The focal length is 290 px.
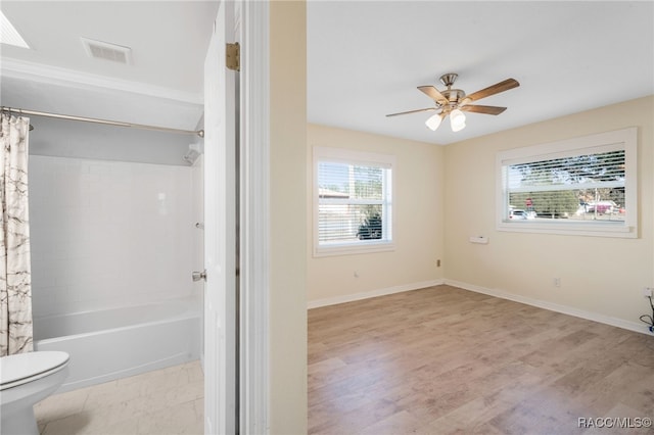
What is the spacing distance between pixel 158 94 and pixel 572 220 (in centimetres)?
463

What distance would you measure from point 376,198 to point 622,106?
287 centimetres

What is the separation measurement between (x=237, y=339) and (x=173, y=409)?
1.26 meters

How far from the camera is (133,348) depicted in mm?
2301

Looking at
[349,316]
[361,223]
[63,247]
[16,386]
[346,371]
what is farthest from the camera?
[361,223]

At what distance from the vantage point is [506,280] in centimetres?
416

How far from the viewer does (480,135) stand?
173 inches

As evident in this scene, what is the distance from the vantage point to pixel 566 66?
2.32 meters

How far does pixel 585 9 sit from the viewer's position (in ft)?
5.52

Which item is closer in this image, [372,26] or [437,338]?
[372,26]

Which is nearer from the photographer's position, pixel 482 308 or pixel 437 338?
pixel 437 338

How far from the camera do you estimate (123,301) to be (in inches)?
117

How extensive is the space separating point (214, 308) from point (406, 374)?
65.3 inches

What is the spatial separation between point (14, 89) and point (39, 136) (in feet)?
2.23

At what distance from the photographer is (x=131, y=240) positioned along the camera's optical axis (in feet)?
9.98

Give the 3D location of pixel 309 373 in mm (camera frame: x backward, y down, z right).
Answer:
(-2279, 1210, -139)

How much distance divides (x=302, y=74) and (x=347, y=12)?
101 cm

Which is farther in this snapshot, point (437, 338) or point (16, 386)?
point (437, 338)

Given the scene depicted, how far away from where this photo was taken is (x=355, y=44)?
2.00 m

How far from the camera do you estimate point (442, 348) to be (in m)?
2.66

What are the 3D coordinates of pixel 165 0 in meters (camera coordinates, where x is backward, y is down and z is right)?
(-1.49, -1.10, -0.82)

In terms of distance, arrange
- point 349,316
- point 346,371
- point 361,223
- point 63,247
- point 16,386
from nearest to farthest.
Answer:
point 16,386
point 346,371
point 63,247
point 349,316
point 361,223

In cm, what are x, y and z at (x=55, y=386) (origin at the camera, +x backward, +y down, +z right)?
(-159, 91, -147)
